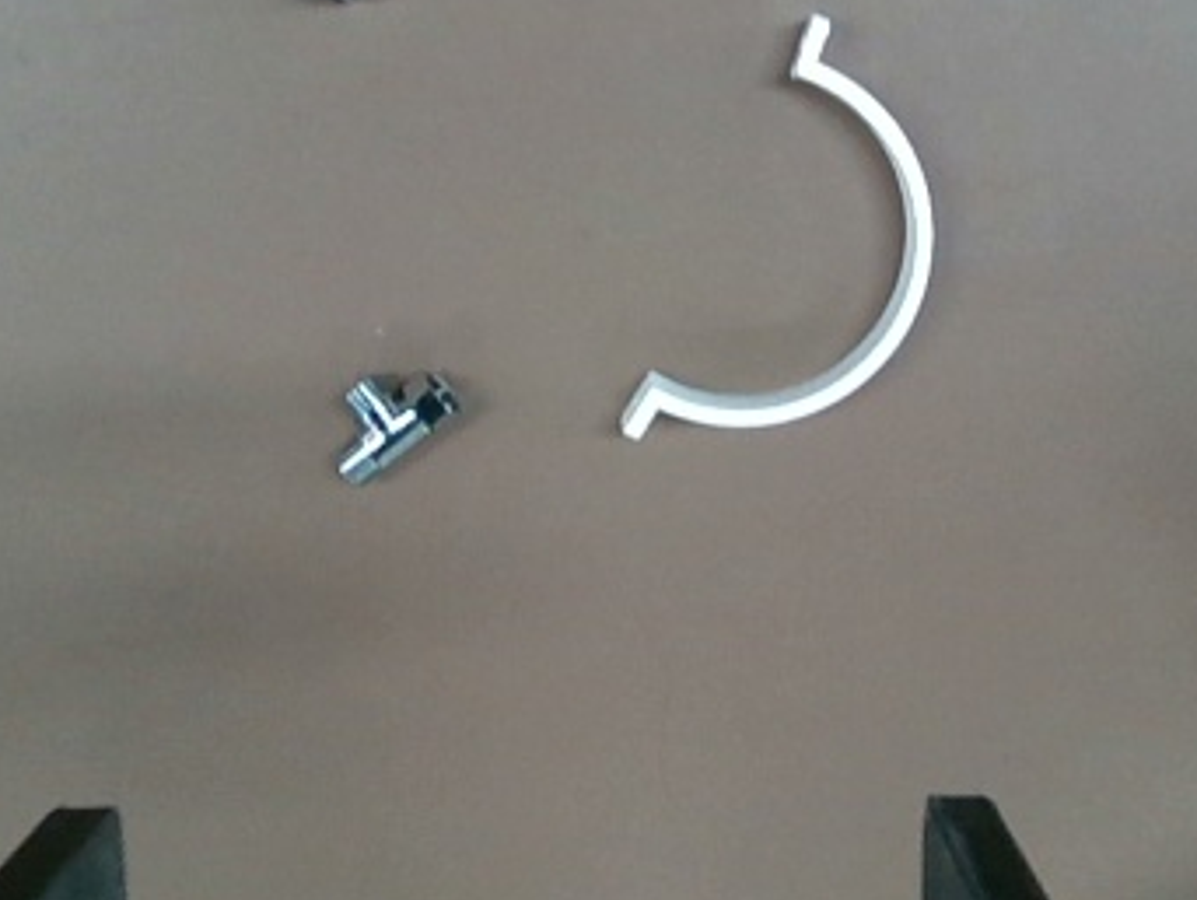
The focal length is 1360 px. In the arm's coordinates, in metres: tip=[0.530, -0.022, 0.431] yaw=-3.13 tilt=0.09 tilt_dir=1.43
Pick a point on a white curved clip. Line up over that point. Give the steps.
White curved clip: at (663, 393)
Where the gripper would land: (606, 288)
Offset right in the image ≈ 0.024 m
Offset up in the image ≈ -0.043 m
Image right, in the arm's axes = (cos(yaw), sin(yaw)) = (cos(-3.13), sin(-3.13)) = (-1.000, -0.012)
Image up, in the arm's axes = (-sin(yaw), cos(yaw)) = (0.012, -1.000)
Move = offset right * image right + offset up * image up = 0.024 * (-1.000, -0.012) + (-0.043) * (0.012, -1.000) = (-0.025, 0.043) m
Goal = tip + move = (0.530, -0.022) + (-0.025, 0.043) = (0.505, 0.021) m
Length of the move = sqrt((-0.025)^2 + 0.043^2) = 0.050 m
Lined up already (within 0.02 m)? 0.050 >= 0.02, so no
